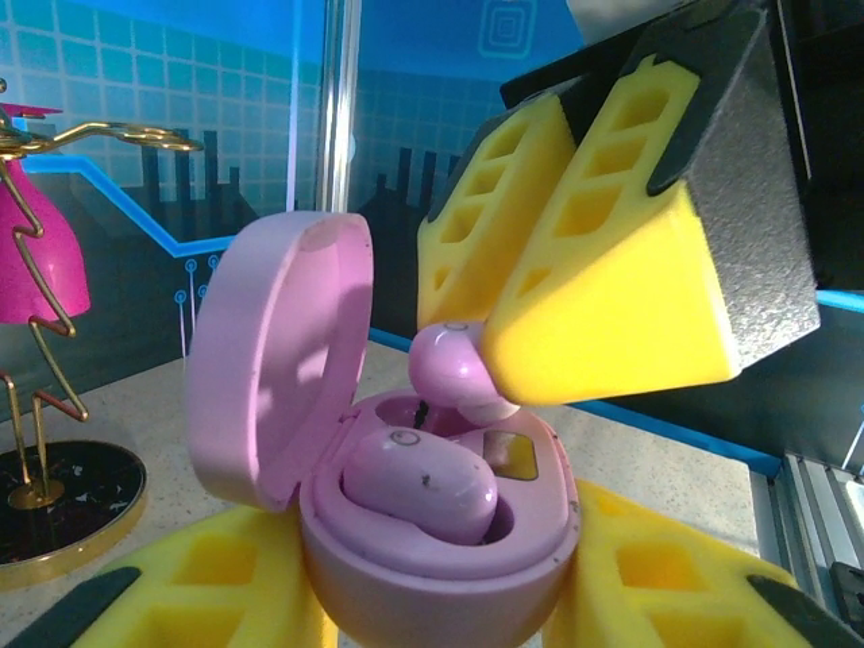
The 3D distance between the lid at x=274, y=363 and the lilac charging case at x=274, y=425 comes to 0.01 m.
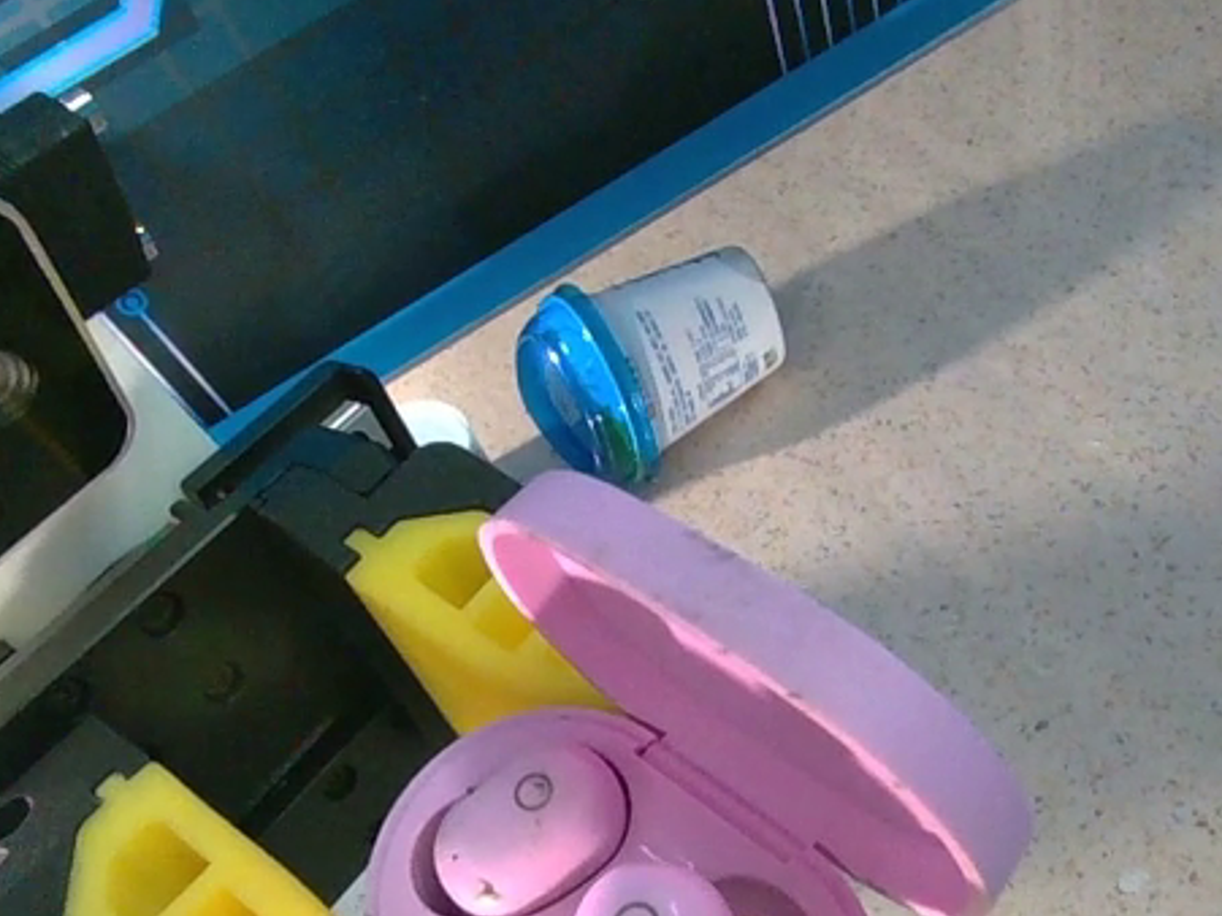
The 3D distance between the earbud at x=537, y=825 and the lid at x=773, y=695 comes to 0.03 m.
